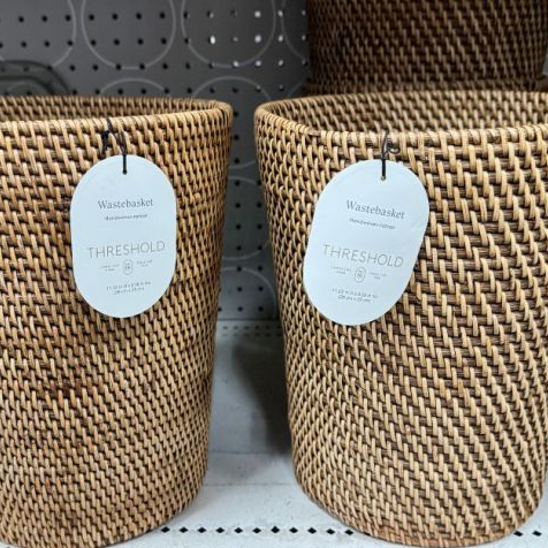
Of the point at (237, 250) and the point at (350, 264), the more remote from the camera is the point at (237, 250).
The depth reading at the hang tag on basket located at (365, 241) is 565 mm.
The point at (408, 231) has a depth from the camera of 556 mm.
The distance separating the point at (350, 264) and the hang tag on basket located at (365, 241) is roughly 17 mm.
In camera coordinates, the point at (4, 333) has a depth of 599 mm.
